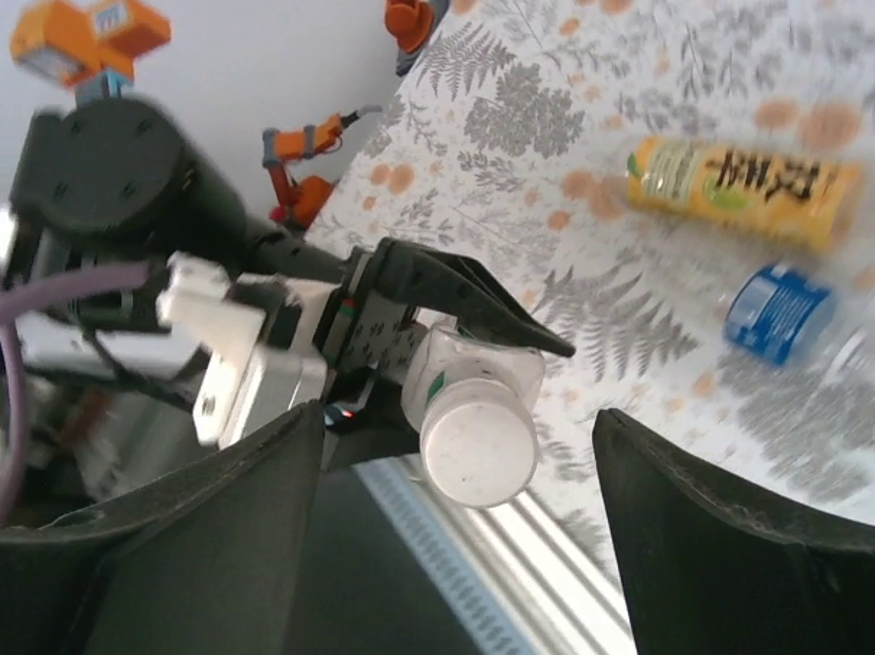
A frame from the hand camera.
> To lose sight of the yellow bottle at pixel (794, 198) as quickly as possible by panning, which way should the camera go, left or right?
left
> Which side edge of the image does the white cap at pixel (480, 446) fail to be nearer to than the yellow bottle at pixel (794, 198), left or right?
right
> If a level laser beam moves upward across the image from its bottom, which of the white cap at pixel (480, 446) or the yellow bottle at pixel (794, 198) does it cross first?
the white cap
